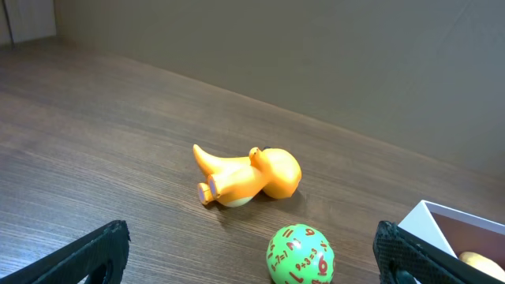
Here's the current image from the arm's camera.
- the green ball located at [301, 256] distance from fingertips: 15 centimeters
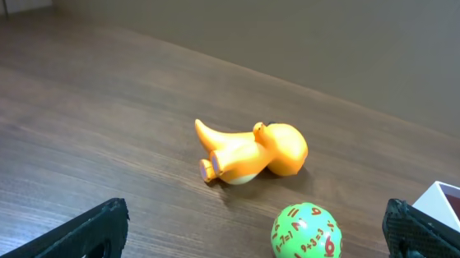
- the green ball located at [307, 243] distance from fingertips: 15 centimeters
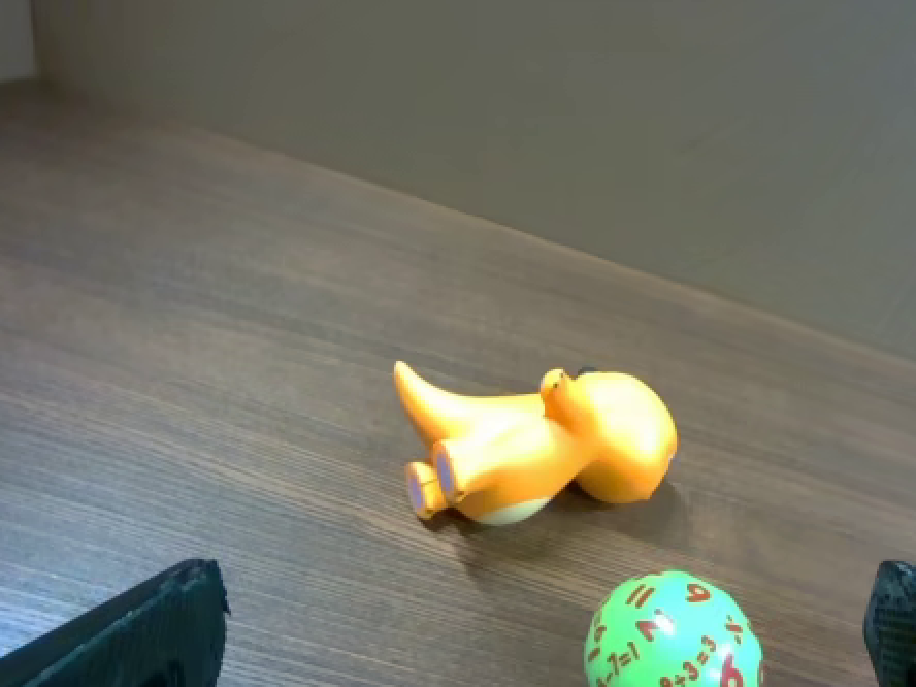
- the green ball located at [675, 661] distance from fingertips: 15 centimeters
